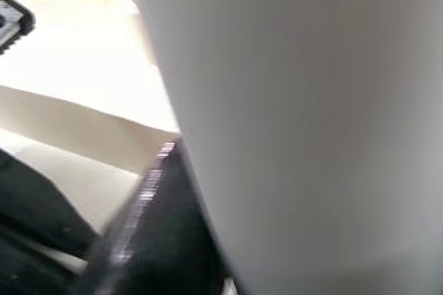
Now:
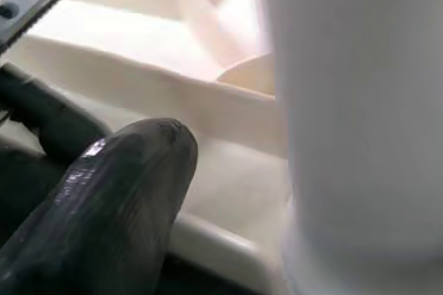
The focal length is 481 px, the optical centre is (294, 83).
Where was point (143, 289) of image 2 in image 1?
on the gripper
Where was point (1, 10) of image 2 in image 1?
out of view
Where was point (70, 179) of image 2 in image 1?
on the gripper
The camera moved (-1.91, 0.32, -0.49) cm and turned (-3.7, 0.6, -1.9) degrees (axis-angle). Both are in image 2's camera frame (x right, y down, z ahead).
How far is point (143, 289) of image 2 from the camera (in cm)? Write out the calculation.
Same point in image 1: it moves with the camera, so can't triangulate
Depth by eye ~ 7.0 cm
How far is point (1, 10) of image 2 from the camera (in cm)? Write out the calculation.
Same point in image 1: out of view, so can't triangulate
Depth by eye ~ 15.4 cm
